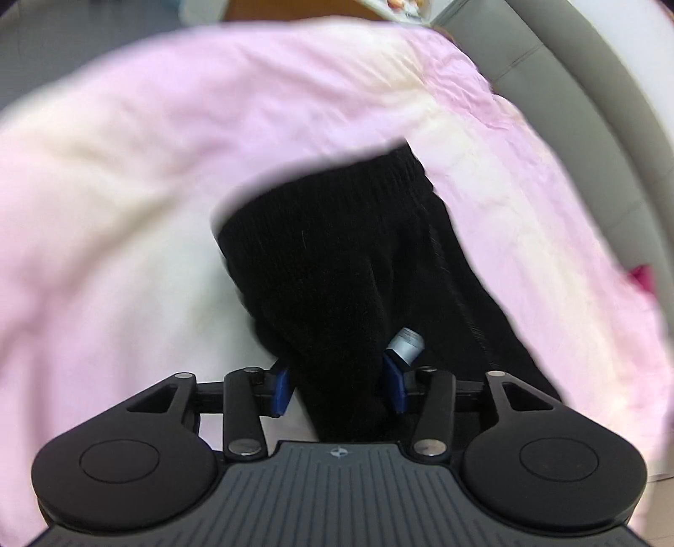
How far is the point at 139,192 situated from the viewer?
6.77 inches

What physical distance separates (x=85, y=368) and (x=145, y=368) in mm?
37

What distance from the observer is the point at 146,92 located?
0.627ft

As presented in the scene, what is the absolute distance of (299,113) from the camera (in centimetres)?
27.0

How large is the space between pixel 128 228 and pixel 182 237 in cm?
3.7

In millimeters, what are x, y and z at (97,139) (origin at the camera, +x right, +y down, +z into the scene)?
(-171, -99, 160)

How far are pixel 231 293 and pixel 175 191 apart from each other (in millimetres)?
83

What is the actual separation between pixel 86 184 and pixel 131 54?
0.526 ft

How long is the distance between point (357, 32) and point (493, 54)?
694 mm

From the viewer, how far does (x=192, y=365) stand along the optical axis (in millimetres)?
156

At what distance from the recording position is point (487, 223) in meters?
0.346

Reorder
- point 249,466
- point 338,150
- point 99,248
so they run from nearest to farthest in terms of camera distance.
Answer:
point 249,466 < point 99,248 < point 338,150

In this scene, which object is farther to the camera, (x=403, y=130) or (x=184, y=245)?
(x=403, y=130)

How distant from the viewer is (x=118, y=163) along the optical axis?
6.61 inches

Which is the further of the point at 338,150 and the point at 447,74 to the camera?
the point at 447,74

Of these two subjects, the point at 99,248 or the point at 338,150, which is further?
the point at 338,150

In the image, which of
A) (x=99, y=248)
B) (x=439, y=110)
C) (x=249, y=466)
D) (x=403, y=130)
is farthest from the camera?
(x=439, y=110)

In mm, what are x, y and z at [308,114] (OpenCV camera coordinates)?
(-24, -158, 276)

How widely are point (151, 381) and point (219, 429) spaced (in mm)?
45

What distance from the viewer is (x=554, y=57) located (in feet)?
2.010

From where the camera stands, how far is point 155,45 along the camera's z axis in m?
0.204

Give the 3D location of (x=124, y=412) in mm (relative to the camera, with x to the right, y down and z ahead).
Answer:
(-54, 35, 61)

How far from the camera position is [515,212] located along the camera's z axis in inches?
15.76
